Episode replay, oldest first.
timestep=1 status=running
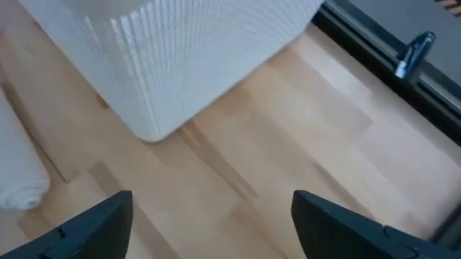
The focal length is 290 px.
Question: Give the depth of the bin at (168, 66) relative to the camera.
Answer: 185 mm.

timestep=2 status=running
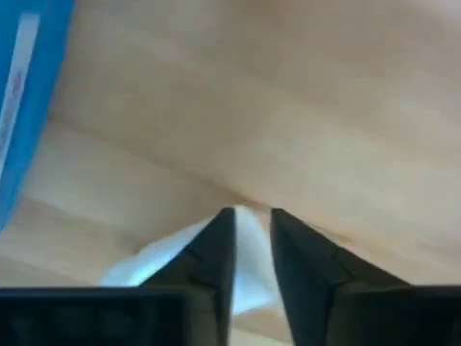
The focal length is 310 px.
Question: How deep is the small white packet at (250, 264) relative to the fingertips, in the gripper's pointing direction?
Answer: 30 mm.

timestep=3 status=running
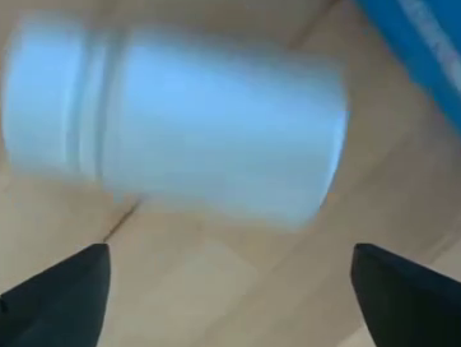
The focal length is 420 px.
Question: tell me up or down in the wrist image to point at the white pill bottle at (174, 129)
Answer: Up.

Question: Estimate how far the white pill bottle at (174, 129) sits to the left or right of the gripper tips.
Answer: 16 mm left.

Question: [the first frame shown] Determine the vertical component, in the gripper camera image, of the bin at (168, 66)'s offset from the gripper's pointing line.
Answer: 46 mm up.

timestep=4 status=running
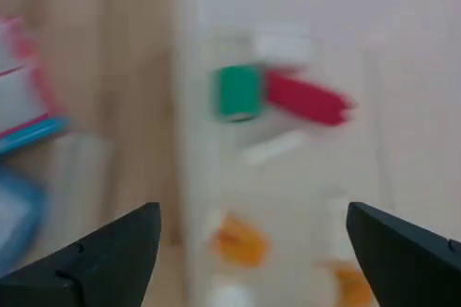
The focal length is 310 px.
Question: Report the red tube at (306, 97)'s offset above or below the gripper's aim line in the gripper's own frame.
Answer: 7 mm up.

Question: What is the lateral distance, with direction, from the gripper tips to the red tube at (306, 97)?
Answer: 73 mm right.

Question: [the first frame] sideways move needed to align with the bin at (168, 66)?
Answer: 26 mm left.

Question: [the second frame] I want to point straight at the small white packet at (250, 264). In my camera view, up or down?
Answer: Down.

